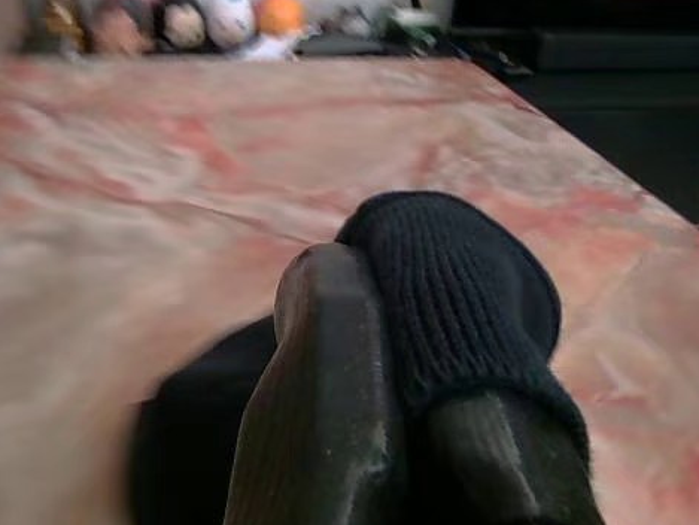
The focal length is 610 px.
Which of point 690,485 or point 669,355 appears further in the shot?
point 669,355

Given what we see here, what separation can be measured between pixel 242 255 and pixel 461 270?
30.4 cm

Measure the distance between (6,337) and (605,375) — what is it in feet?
0.993

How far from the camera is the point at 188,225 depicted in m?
0.391

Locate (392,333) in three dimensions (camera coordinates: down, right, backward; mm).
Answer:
(8, 5, -71)

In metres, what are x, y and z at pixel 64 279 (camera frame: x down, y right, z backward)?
(0.010, -0.160, -0.337)

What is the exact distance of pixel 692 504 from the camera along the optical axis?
0.261 metres

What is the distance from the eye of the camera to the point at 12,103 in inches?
20.58

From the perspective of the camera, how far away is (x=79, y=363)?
0.288m

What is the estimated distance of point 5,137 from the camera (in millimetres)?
469

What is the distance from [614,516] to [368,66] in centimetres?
56.5

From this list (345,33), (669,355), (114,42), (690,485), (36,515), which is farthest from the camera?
(345,33)

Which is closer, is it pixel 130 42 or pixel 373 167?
pixel 373 167

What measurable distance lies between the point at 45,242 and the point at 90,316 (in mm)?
80

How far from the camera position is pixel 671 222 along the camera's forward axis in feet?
1.508

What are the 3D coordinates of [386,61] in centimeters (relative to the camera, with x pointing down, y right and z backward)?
(-24.2, 4.5, -72.3)

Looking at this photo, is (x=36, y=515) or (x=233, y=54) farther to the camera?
(x=233, y=54)

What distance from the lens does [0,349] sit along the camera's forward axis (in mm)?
290

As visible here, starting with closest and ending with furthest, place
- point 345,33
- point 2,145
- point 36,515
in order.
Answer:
1. point 36,515
2. point 2,145
3. point 345,33

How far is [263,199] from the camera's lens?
1.405 ft

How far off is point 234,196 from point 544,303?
13.55 inches

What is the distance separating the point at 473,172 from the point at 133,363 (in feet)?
1.029

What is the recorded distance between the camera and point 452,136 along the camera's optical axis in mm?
553
